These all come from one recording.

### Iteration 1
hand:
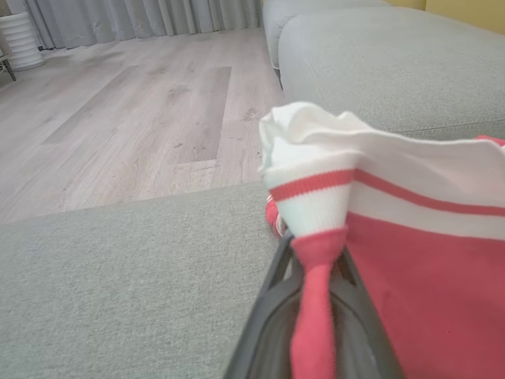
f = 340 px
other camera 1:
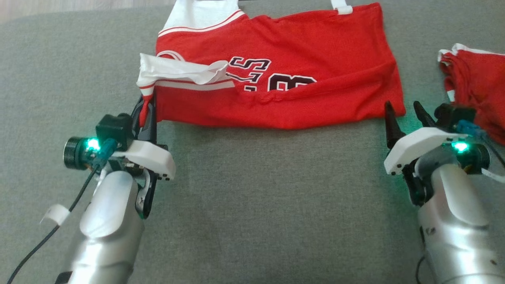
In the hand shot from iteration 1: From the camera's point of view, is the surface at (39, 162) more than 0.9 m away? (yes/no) yes

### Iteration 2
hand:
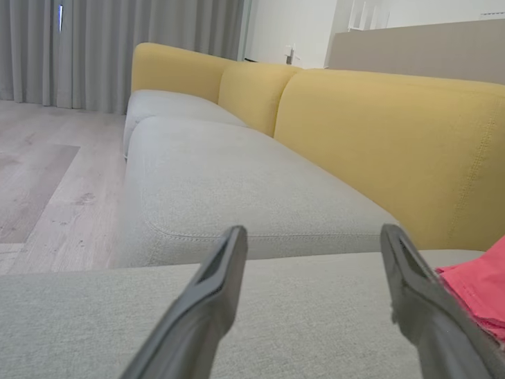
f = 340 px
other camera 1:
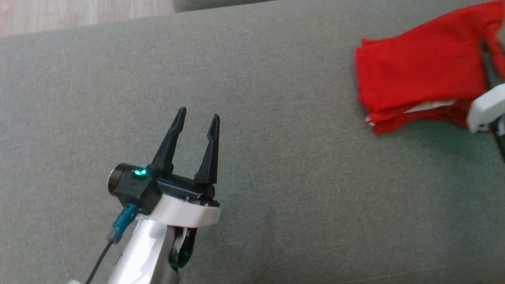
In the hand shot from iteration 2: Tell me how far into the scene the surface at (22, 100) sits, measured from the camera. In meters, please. 3.17 m
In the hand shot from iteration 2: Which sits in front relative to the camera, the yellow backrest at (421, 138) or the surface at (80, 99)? the yellow backrest at (421, 138)
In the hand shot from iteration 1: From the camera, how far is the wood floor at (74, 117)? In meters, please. 1.71 m
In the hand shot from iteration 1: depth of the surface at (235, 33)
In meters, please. 3.07 m
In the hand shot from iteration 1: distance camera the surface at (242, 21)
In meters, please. 3.26 m
